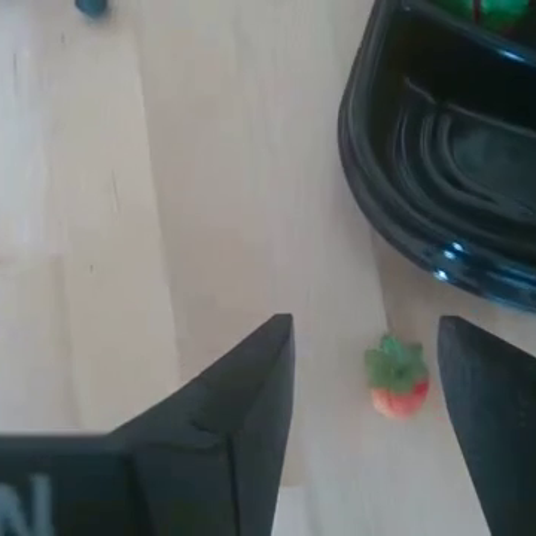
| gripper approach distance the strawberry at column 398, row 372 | 7.2 cm |
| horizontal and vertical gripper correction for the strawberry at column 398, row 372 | right: 2.3 cm, down: 5.2 cm |
